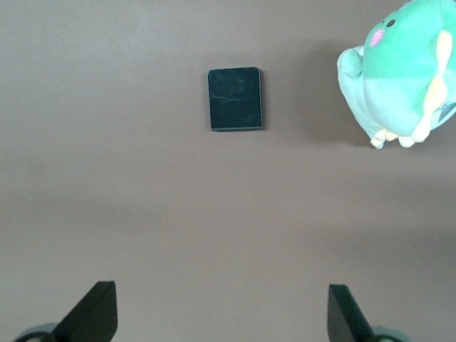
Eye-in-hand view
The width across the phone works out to 7.2 cm.
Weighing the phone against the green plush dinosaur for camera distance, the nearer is the green plush dinosaur.
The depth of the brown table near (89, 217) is 56.2 cm.
